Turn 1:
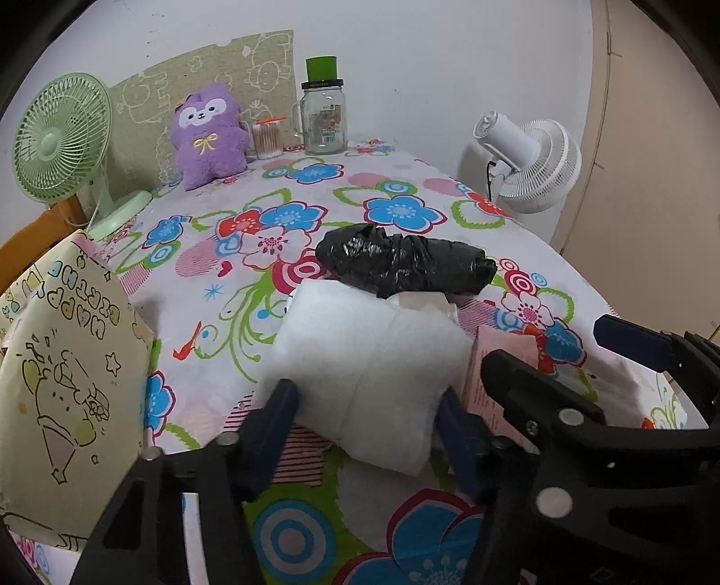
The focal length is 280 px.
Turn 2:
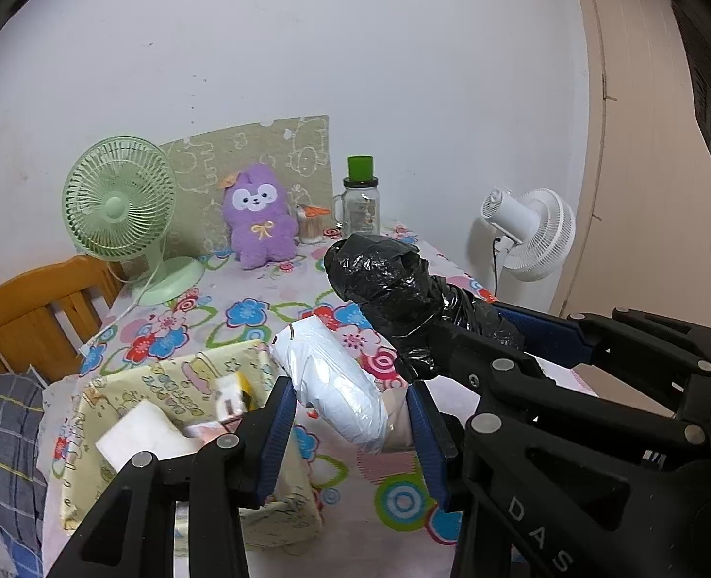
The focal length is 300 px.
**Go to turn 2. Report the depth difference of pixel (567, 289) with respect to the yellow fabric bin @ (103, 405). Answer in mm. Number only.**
944

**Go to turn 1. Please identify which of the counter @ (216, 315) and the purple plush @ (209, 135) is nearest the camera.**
counter

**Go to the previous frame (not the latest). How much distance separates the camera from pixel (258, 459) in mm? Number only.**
68

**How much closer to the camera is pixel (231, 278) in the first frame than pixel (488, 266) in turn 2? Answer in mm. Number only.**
818

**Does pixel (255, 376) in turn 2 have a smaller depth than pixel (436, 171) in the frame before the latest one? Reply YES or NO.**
YES

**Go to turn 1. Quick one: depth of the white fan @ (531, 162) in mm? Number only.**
506

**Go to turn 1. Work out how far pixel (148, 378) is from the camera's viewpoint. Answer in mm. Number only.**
137

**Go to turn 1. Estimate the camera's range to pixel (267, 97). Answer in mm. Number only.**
413

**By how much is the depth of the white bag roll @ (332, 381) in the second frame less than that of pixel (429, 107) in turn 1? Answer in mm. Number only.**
423

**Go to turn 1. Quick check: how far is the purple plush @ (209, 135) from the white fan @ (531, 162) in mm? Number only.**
688

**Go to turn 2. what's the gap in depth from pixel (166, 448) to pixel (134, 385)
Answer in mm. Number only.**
40

